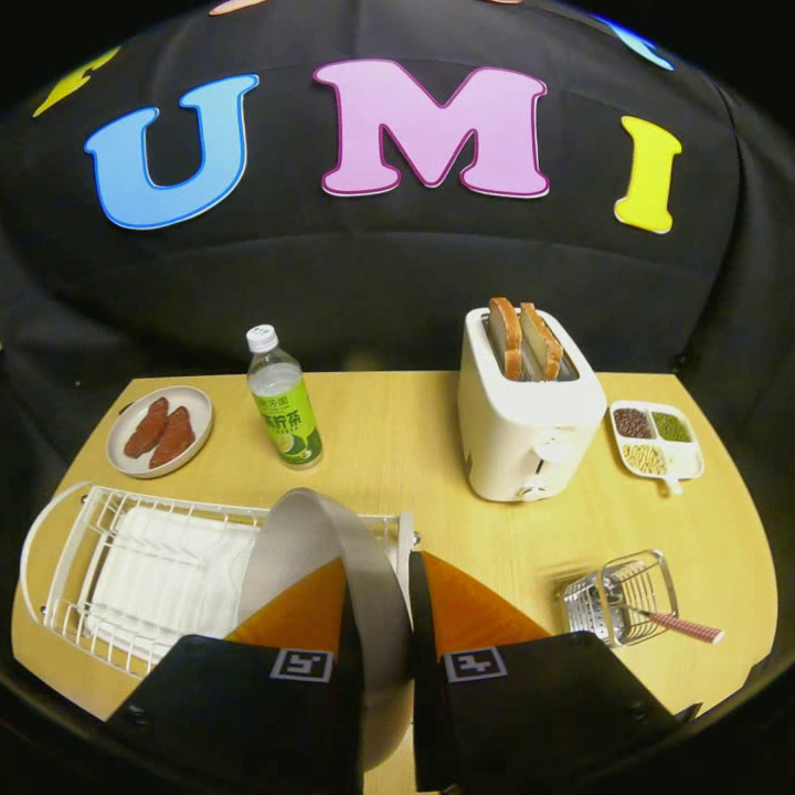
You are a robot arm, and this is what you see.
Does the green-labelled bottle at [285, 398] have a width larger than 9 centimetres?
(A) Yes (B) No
(B) No

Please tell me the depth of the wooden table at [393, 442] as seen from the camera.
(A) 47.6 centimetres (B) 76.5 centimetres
(A) 47.6 centimetres

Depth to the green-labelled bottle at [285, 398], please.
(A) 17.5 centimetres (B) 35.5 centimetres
(B) 35.5 centimetres

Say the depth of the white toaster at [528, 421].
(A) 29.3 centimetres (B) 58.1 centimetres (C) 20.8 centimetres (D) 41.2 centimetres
(A) 29.3 centimetres

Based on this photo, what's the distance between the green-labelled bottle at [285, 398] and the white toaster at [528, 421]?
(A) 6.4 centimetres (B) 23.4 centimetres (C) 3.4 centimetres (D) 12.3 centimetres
(B) 23.4 centimetres

